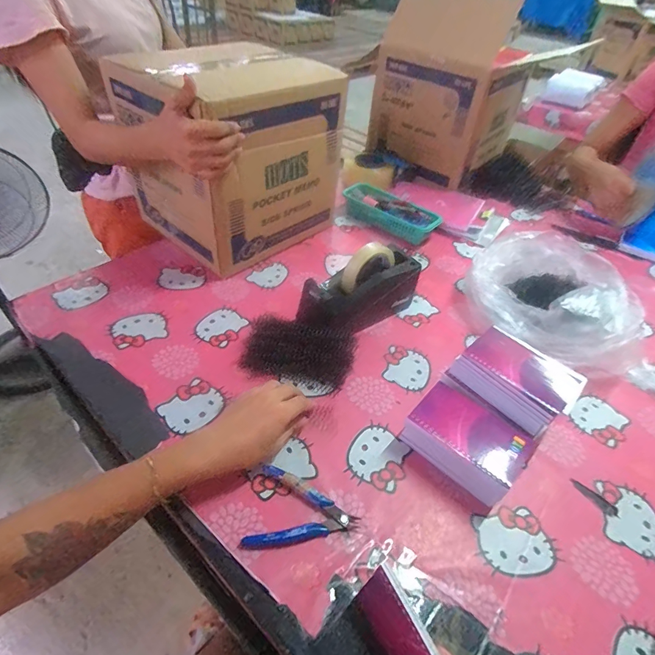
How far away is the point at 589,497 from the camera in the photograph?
48.9 cm

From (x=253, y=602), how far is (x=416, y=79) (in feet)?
3.591

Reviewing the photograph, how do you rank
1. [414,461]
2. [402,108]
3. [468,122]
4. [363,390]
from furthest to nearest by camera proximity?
1. [402,108]
2. [468,122]
3. [363,390]
4. [414,461]

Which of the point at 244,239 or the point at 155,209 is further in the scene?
the point at 155,209

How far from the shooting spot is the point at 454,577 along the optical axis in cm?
41.2

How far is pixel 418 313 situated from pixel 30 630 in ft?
4.315

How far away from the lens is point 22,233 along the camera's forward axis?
1.337 m

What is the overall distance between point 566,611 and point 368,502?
219 millimetres

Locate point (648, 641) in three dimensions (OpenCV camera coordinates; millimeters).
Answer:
(310, 303, 385)

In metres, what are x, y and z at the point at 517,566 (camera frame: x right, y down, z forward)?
(0.202, 0.254, 0.424)

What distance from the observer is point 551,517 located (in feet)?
1.537

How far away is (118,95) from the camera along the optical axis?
0.682 metres

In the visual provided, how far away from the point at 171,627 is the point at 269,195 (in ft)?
3.937

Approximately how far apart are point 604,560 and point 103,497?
0.533 meters

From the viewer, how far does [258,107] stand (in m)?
0.599

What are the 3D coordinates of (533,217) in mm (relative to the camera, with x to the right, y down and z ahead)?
(535, -286, 1036)

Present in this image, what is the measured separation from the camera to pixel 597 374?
61.9cm

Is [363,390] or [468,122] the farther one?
[468,122]

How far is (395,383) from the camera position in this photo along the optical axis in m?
0.593

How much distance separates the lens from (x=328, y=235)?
2.878ft

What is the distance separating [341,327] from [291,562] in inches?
12.36

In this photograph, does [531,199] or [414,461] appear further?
[531,199]

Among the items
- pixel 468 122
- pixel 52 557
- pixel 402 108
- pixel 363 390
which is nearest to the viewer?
pixel 52 557
